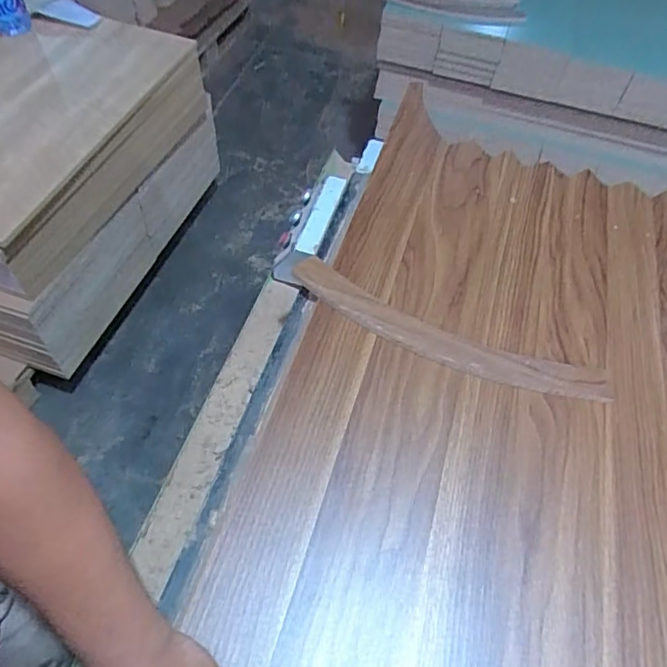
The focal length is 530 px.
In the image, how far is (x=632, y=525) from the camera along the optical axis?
0.594 meters

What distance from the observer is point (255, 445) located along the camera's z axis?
2.064ft

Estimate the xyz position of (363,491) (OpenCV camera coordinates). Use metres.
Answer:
(0.034, 0.177, 0.595)

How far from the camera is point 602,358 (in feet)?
2.311

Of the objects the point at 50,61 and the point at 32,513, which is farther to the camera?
the point at 50,61

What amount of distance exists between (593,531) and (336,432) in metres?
0.303

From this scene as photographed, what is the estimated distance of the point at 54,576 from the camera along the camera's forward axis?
35.8 cm

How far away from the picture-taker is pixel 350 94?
8.823 ft

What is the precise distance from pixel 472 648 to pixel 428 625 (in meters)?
0.045

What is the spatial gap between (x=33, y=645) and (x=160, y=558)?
160 millimetres

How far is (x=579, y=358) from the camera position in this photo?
2.322ft

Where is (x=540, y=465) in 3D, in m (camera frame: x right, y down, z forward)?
(0.243, 0.155, 0.626)

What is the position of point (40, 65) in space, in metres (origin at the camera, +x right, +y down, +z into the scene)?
(-0.754, -0.689, 1.374)

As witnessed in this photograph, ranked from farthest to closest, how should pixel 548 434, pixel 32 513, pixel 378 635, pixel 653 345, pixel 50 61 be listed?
pixel 50 61
pixel 653 345
pixel 548 434
pixel 378 635
pixel 32 513

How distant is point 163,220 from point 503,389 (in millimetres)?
1326

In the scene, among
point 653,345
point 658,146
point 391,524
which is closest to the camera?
point 391,524

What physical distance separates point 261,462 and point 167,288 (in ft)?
4.539

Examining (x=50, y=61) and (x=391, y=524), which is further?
(x=50, y=61)

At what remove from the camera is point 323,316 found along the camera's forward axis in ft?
2.367

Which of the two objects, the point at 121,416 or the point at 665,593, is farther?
the point at 121,416

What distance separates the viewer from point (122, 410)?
156.2 centimetres

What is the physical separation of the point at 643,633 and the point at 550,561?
10.2cm

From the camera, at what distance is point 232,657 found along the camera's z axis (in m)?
0.499
